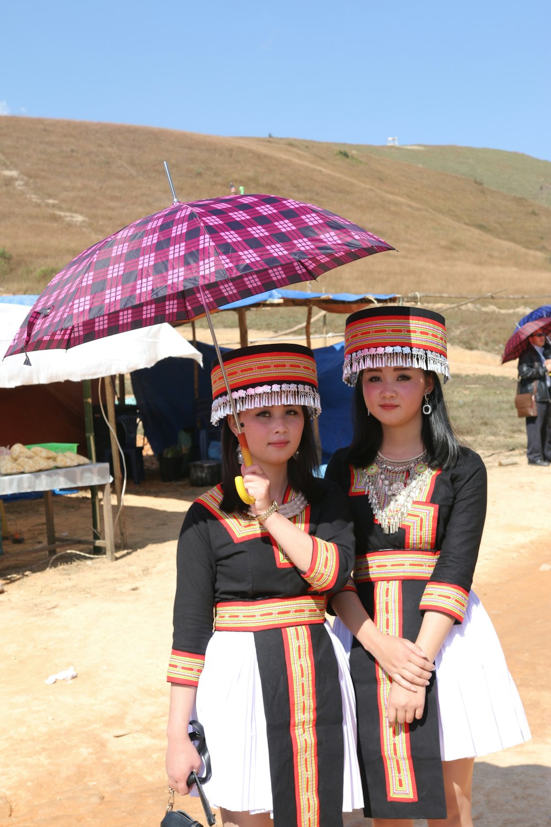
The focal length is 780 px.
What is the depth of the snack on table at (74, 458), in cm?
694.1
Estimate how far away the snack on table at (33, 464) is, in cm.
661.7
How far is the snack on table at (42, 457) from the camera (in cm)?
691.4
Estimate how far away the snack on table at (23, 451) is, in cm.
685.5
